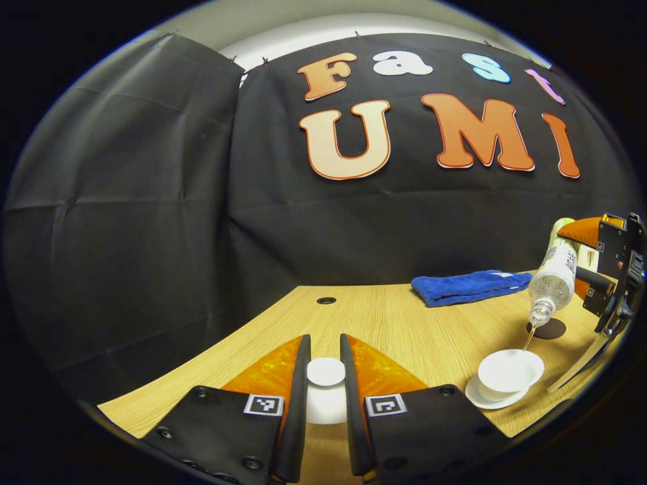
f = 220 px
distance between the point at 422,273 and the white teacup lid seen at 326,372 ... 65.0 centimetres.
estimated depth of the point at 278,272 ... 82.1 centimetres.
d(the wooden table seen at 404,323, the point at 387,279) ... 28.0 centimetres.
shallower of the folded blue towel seen at 470,286 and the white teacup lid seen at 326,372 ... The white teacup lid.
depth diff the point at 211,106 - the point at 423,295 ... 10.2 centimetres.
depth at the point at 426,242 ... 63.7 centimetres.
the wooden table seen at 404,323 depth estimate ... 43.1 centimetres.
